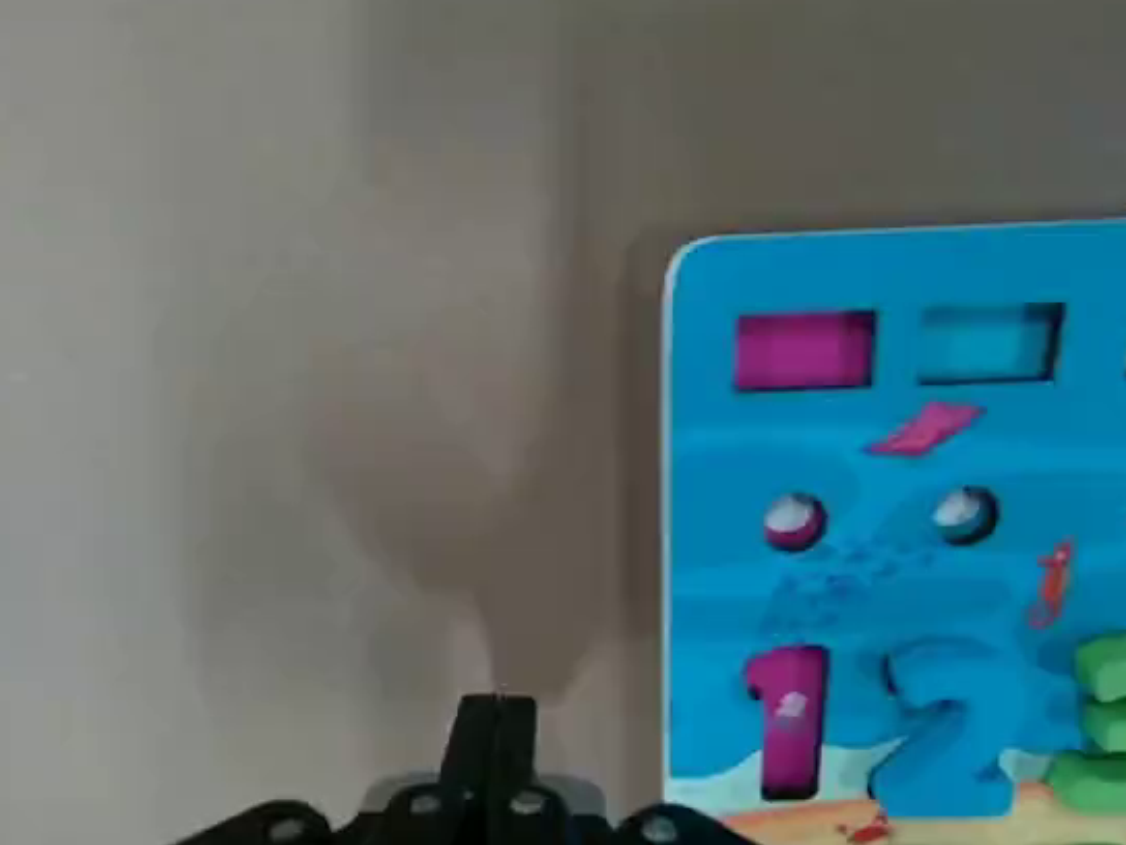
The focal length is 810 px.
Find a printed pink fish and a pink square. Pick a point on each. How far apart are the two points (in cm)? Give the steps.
Printed pink fish: at (938, 421), depth ≈ 14.9 cm
Pink square: at (785, 348), depth ≈ 14.7 cm
Difference in the image plane ≈ 3.2 cm
Depth difference = 14.9 − 14.7 = 0.2 cm
Straight-line distance = √(difference in the image plane² + depth difference²) = √(3.2² + 0.2²) = 3.2 cm
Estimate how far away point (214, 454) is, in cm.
15.7
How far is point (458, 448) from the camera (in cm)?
15.6
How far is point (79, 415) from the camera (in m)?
0.15
